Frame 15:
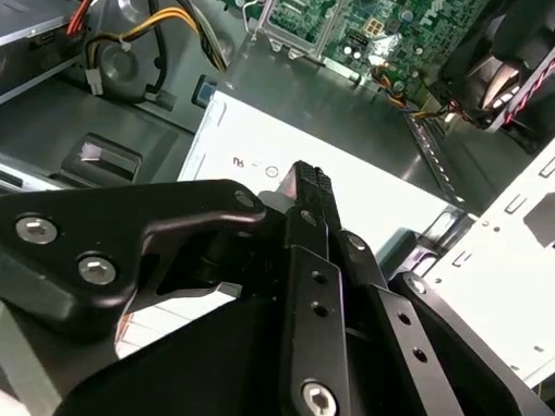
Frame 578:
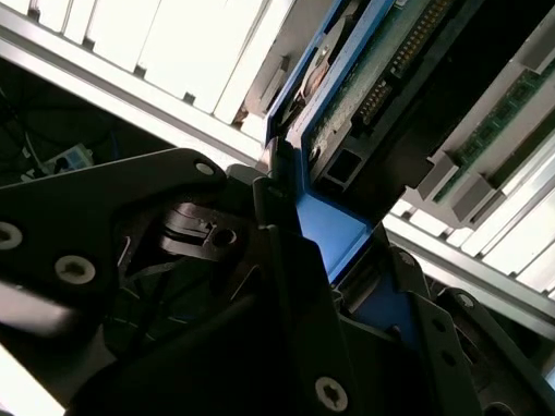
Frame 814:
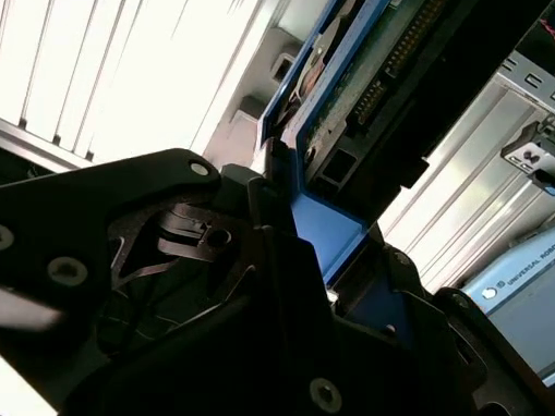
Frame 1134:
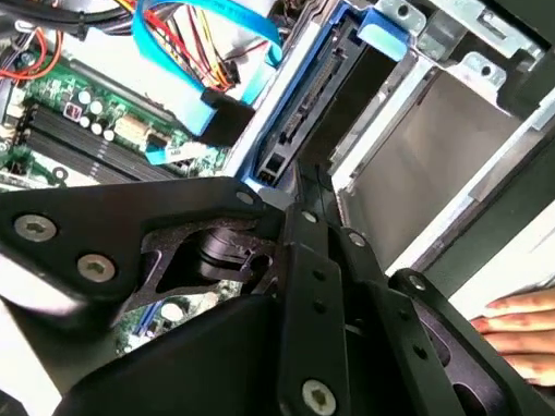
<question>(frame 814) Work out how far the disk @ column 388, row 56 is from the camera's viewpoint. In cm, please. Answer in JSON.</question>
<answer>{"estimate_cm": 12.0}</answer>
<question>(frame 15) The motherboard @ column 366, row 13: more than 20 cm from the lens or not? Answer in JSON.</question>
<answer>{"estimate": true}</answer>
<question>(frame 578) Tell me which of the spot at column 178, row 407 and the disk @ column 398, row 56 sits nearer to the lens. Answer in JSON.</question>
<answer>{"estimate": "spot at column 178, row 407"}</answer>
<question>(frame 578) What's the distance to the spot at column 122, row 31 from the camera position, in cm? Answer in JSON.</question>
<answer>{"estimate_cm": 30.3}</answer>
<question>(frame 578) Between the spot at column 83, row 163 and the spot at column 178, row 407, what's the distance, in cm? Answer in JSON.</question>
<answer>{"estimate_cm": 133.6}</answer>
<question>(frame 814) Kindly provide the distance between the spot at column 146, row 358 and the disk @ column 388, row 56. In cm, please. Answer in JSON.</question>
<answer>{"estimate_cm": 9.9}</answer>
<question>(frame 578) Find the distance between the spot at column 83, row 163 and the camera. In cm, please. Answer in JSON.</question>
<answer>{"estimate_cm": 126.5}</answer>
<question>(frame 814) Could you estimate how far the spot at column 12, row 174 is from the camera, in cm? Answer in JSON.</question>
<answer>{"estimate_cm": 144.5}</answer>
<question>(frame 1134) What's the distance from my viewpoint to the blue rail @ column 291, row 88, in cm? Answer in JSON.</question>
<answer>{"estimate_cm": 16.7}</answer>
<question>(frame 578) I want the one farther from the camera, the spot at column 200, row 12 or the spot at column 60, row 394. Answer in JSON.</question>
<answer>{"estimate": "spot at column 200, row 12"}</answer>
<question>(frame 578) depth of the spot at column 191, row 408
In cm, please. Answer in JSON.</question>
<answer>{"estimate_cm": 6.2}</answer>
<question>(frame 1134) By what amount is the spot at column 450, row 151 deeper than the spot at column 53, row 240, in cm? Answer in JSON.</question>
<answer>{"estimate_cm": 15.3}</answer>
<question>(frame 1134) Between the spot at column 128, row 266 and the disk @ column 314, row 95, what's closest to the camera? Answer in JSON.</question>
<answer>{"estimate": "spot at column 128, row 266"}</answer>
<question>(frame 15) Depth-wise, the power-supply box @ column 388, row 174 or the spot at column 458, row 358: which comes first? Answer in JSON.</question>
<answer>{"estimate": "spot at column 458, row 358"}</answer>
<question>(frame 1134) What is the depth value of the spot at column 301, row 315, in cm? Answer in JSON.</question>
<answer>{"estimate_cm": 7.9}</answer>
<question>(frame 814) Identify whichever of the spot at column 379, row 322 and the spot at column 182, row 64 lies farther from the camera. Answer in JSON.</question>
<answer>{"estimate": "spot at column 182, row 64"}</answer>
